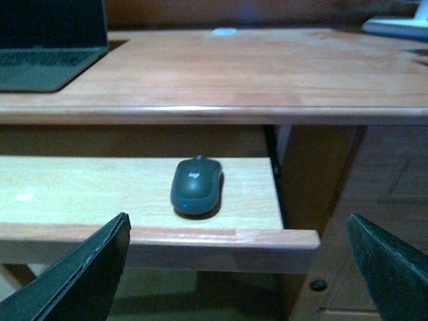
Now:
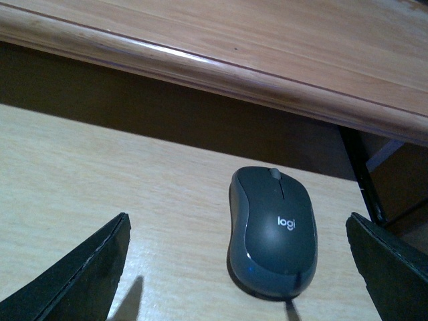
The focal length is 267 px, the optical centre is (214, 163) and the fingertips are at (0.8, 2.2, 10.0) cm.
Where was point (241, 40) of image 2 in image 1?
[170, 93]
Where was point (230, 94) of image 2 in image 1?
[165, 121]
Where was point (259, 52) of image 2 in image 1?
[179, 96]
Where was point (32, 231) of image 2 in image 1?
[75, 206]
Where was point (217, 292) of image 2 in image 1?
[167, 219]
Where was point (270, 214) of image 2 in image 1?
[187, 174]
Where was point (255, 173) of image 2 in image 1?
[187, 161]
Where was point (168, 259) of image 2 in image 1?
[142, 209]
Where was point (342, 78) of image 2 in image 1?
[228, 98]
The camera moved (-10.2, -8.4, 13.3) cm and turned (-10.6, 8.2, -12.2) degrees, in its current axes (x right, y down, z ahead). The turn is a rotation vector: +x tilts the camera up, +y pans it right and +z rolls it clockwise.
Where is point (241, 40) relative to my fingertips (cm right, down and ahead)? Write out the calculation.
Match in image 1: (170, 93)
Lens distortion: small
Without the rotation = (170, 93) rotated by (10.6, -8.2, 12.2) degrees = (148, 21)
Disparity in x = 148 - 241 = -93 px
Pixels from centre = 148 - 214 = -66 px
Depth = (focal length × move right - pixels from centre × move ahead) / disparity = (267 × (-10.2) - (-66) × 13.3) / (-93) = (-2723.4 - (-877.8)) / (-93) = -1845.6 / (-93) = 19.8 cm
Right of the camera = (x - centre x) × depth / focal length = (241 - 214) × 19.8 / 267 = 2.0 cm
Down from the camera = (y - centre y) × depth / focal length = (40 - 163) × 19.8 / 267 = -9.1 cm
Offset = (right, down, depth) - fingertips = (2.0, -9.1, 19.8) - (0.8, 2.2, 10.0) = (1.2, -11.3, 9.8) cm
Would the fingertips close on that exact spot? no
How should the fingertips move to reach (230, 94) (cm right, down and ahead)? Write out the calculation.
Match in image 1: (165, 121)
Lens distortion: small
Without the rotation = (165, 121) rotated by (10.6, -8.2, 12.2) degrees = (137, 51)
Disparity in x = 137 - 230 = -93 px
Pixels from centre = 137 - 214 = -77 px
Depth = (focal length × move right - pixels from centre × move ahead) / disparity = (267 × (-10.2) - (-77) × 13.3) / (-93) = (-2723.4 - (-1024.1)) / (-93) = -1699.3 / (-93) = 18.3 cm
Right of the camera = (x - centre x) × depth / focal length = (230 - 214) × 18.3 / 267 = 1.1 cm
Down from the camera = (y - centre y) × depth / focal length = (94 - 163) × 18.3 / 267 = -4.7 cm
Offset = (right, down, depth) - fingertips = (1.1, -4.7, 18.3) - (0.8, 2.2, 10.0) = (0.3, -6.9, 8.3) cm
Would the fingertips close on that exact spot? no
